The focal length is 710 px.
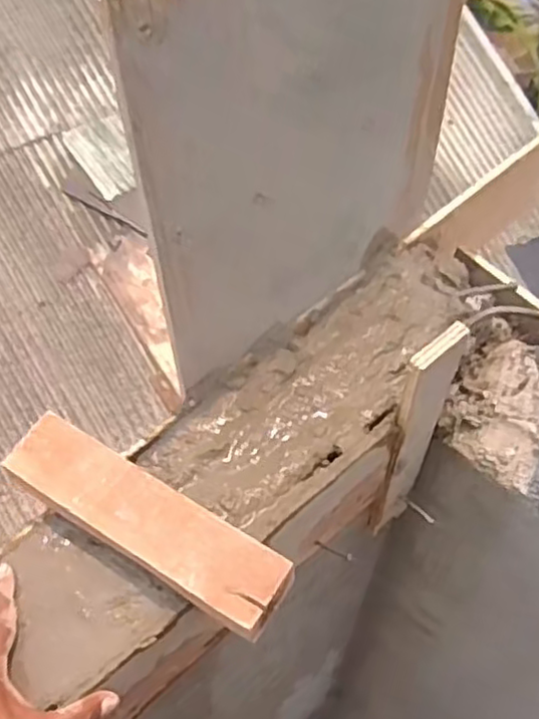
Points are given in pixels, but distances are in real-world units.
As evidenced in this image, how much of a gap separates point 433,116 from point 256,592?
16.27 inches

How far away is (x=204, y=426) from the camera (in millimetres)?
589

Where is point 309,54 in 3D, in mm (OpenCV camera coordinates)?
(26, -183, 492)

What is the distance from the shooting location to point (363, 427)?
589 millimetres

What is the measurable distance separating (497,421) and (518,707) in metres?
0.936

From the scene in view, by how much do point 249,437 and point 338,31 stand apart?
0.286 m

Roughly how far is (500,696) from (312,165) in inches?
47.50

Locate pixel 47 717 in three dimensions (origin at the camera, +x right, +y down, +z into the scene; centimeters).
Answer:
(-14.8, 23.7, 43.5)

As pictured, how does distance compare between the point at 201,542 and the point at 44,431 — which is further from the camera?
the point at 44,431

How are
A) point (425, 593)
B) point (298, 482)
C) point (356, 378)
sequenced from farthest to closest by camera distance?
point (425, 593)
point (356, 378)
point (298, 482)

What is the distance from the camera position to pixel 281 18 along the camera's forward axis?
46.2 cm

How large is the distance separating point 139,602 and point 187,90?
33.3cm

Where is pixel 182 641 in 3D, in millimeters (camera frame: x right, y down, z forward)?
(-70, 224, 530)

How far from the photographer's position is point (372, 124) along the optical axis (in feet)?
1.909

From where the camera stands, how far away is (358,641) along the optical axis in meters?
1.264

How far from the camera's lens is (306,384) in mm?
610

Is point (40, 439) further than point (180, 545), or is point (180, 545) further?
point (40, 439)

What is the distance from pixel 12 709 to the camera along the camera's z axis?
0.426m

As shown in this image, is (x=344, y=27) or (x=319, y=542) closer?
(x=344, y=27)

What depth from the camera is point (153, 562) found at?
48.0 centimetres

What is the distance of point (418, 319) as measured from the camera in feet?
2.153

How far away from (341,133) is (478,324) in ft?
0.754

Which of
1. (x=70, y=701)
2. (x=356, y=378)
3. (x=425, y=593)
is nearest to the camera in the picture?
(x=70, y=701)
